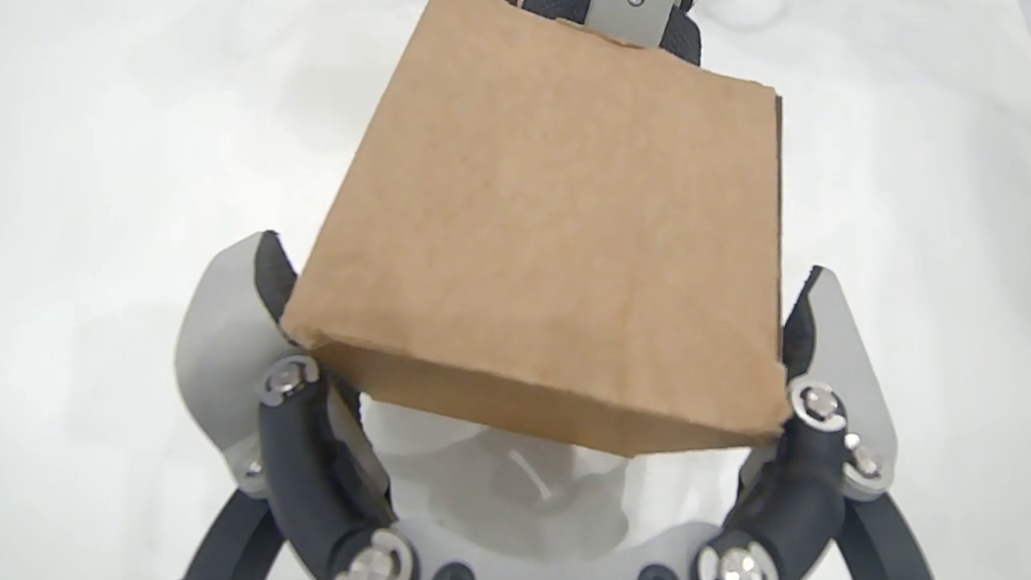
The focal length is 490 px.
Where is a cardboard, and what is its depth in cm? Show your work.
Position in the image: (547, 244)
Opposite edges: (365, 135), (779, 324)
Span in pixels = √((779 - 365)² + (324 - 135)²) = 455 px
True span ≈ 8.1 cm
Distance = focal length · true span / span in pixels = 490 · 8.1 / 455 = 8.7 cm
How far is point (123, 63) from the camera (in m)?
0.168
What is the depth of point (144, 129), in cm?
15.9
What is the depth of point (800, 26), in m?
0.257
